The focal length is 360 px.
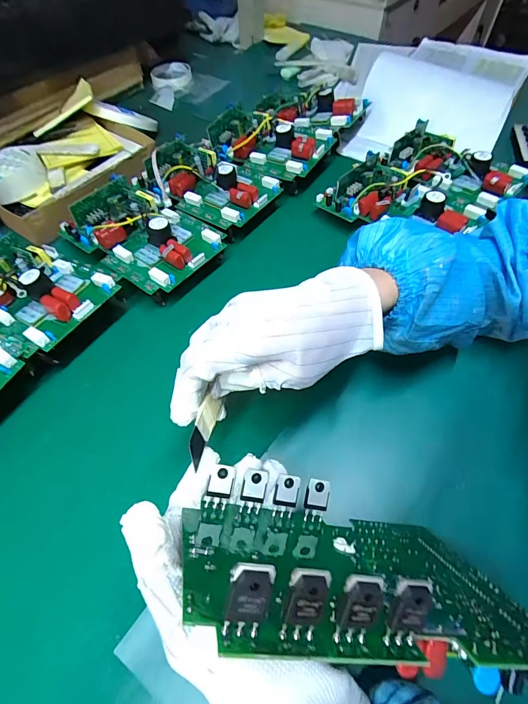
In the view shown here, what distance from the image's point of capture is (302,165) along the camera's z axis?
470mm

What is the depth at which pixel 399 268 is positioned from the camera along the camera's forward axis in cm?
26.3

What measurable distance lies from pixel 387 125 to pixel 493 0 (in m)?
1.46

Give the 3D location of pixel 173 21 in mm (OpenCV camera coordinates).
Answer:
(-186, -683, 748)

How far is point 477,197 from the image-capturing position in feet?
1.46

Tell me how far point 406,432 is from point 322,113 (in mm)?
491

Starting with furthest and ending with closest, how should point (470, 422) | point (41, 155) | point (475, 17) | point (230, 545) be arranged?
point (475, 17)
point (41, 155)
point (470, 422)
point (230, 545)

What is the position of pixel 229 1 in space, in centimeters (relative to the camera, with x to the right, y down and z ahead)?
(-8.1, -83.0, 85.7)

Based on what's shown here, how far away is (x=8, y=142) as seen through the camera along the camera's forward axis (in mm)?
512

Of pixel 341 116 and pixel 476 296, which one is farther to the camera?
pixel 341 116

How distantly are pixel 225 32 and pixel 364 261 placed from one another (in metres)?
0.90

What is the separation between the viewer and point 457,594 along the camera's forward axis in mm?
190

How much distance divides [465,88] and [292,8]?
1.912 ft

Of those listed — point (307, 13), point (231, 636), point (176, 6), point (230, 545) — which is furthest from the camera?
point (307, 13)

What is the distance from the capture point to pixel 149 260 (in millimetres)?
394

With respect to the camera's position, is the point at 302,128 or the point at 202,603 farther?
the point at 302,128

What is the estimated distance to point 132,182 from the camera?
493mm

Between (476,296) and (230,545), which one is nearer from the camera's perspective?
(230,545)

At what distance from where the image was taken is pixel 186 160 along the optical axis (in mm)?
496

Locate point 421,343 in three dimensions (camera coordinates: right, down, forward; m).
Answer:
(0.124, -0.006, 0.285)

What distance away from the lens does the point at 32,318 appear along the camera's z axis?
0.34 meters

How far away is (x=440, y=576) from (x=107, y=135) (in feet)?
2.08

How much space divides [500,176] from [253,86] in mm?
528
